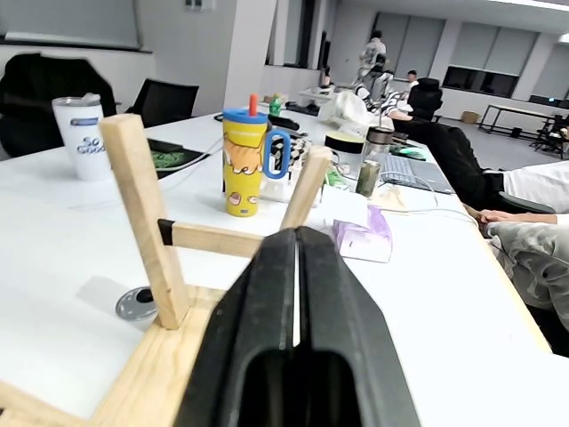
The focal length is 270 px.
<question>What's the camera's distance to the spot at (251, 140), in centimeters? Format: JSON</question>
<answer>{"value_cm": 48.9}</answer>
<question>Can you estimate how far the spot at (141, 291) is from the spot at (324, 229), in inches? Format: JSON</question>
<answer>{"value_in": 13.9}</answer>
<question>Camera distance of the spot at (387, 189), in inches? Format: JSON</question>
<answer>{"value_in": 30.7}</answer>
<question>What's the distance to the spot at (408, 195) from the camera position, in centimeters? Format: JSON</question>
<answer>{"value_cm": 78.9}</answer>
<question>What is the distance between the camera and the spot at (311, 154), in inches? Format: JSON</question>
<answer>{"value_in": 8.2}</answer>
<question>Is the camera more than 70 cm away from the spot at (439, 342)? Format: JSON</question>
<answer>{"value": false}</answer>
